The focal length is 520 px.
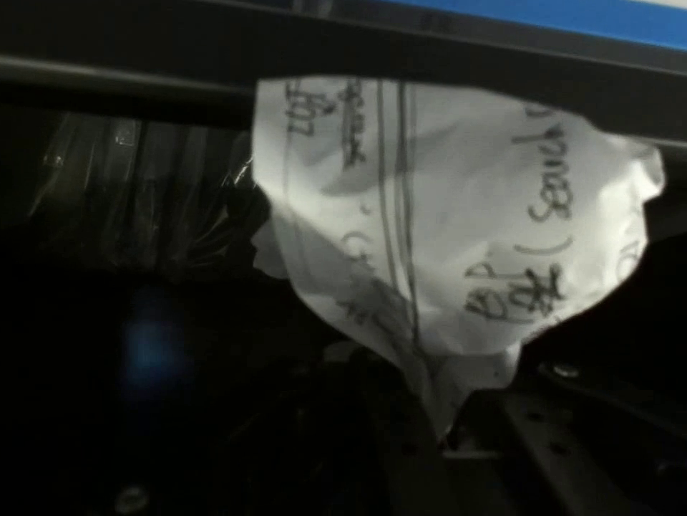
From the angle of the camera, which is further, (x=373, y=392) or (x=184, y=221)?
(x=184, y=221)

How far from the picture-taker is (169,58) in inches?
3.85

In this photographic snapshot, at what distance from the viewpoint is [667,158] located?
0.443ft

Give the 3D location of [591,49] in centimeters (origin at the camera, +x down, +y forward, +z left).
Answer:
(-4.8, 12.8, -5.7)

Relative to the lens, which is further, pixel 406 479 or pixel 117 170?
pixel 117 170

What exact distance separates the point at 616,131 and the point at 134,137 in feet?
1.28

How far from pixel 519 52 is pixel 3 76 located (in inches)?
4.18

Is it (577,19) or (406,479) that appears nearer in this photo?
(406,479)

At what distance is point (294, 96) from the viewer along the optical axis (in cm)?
10.1

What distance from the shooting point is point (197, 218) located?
45.6cm

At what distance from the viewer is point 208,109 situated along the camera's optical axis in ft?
0.34

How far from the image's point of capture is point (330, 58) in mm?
108

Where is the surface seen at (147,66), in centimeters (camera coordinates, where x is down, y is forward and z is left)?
(-3.6, 9.6, 3.7)

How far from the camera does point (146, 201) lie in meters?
0.44

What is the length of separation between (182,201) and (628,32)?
15.07 inches

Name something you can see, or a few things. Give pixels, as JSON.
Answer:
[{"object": "wad", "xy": [456, 216]}]

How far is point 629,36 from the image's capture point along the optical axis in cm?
13.2
